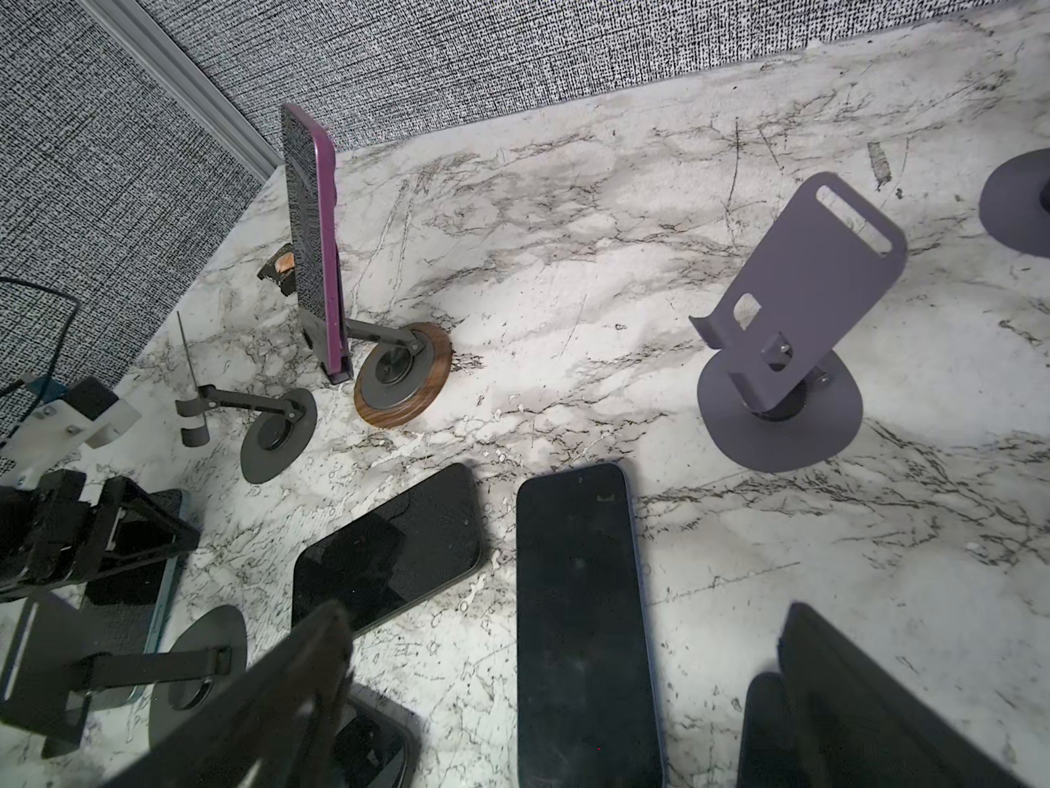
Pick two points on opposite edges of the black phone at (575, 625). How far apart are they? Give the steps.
Physical size ≈ 7.1 cm
Endpoints: (517, 626), (645, 625)
Size in the image = √((645 − 517)² + (626 − 625)²) = 128 px
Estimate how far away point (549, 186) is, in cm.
45.2
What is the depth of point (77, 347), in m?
0.559
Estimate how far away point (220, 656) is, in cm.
30.5
